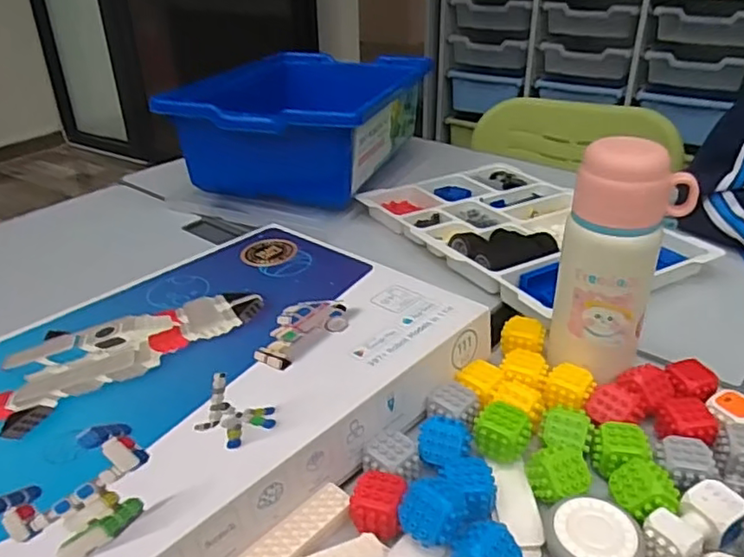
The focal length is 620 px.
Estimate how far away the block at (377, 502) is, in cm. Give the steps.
Edges: (383, 471), (383, 542)
True size ~ 4.7 cm
Size in the image = 542 - 471 = 71 px
Distance from the camera = focal length * true size / size in the image = 620 * 4.7 / 71 = 41.0 cm
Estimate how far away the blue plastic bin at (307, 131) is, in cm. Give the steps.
Edges: (149, 108), (415, 118)
True size ~ 41.3 cm
Size in the image = sqrt((415 - 149)**2 + (118 - 108)**2) = 266 px
Distance from the camera = focal length * true size / size in the image = 620 * 41.3 / 266 = 96.3 cm
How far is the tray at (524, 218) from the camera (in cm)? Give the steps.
Edges: (356, 197), (723, 253)
True size ~ 46.8 cm
Size in the image = sqrt((723 - 356)**2 + (253 - 197)**2) = 371 px
Distance from the camera = focal length * true size / size in the image = 620 * 46.8 / 371 = 78.2 cm
